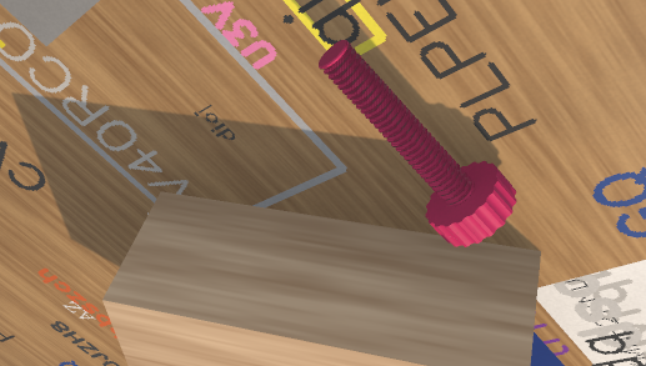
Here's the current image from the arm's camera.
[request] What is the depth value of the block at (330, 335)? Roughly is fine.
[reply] 7 inches
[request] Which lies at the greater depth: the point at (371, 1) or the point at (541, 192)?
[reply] the point at (541, 192)
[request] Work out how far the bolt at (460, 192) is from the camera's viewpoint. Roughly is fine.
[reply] 7 inches
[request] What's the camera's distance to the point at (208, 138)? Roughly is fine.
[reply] 8 inches
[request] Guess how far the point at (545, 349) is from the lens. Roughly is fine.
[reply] 9 inches
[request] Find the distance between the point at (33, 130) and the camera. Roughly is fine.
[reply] 8 inches
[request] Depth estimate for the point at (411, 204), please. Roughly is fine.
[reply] 8 inches
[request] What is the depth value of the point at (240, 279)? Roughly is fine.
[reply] 8 inches
